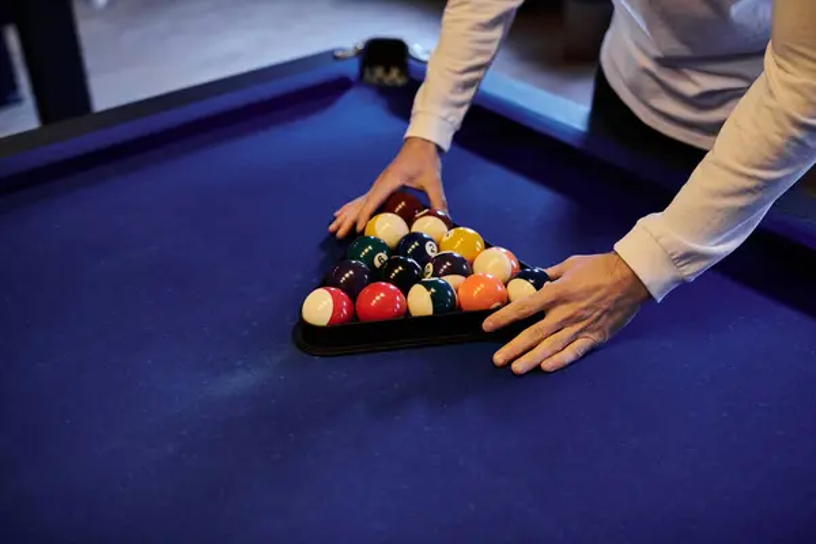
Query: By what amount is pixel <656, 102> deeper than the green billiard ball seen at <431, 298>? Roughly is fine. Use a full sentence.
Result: From the camera, pixel <656, 102> is more distant than the green billiard ball seen at <431, 298> by 0.4 m.
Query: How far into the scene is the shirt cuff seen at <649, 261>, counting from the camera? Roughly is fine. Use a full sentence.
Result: The distance from the camera to the shirt cuff seen at <649, 261> is 1.6 m.
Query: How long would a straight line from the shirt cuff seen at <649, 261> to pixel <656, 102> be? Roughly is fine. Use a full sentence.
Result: As the crow flies, the shirt cuff seen at <649, 261> to pixel <656, 102> is 0.5 m.
